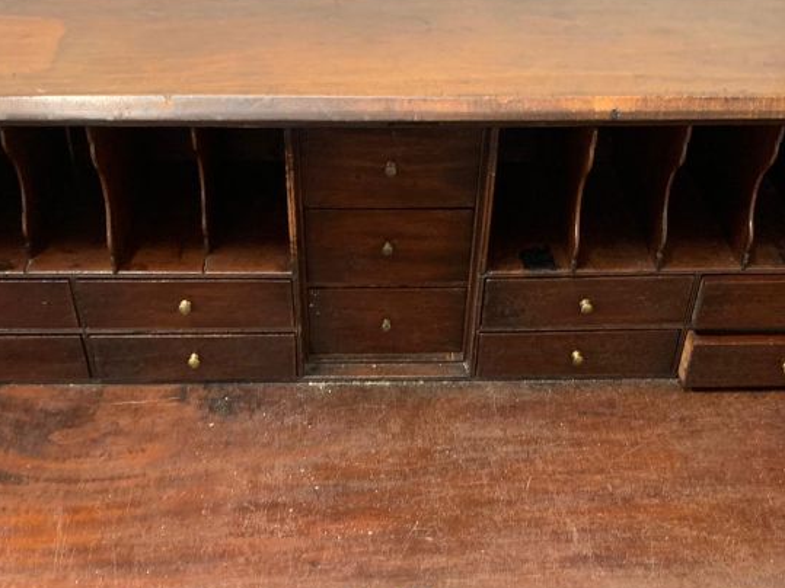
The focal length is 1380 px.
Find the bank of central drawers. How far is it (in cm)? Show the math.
Location: (389, 239)
Opposite edges: (380, 355), (395, 128)
Size in the image = sqrt((395 - 380)^2 + (355 - 128)^2) = 227 px
Real size ≈ 20.1 cm
Distance = focal length * real size / size in the image = 1380 * 20.1 / 227 = 122.2 cm
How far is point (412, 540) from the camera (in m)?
1.152
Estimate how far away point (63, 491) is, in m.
1.188
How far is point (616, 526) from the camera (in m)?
1.168
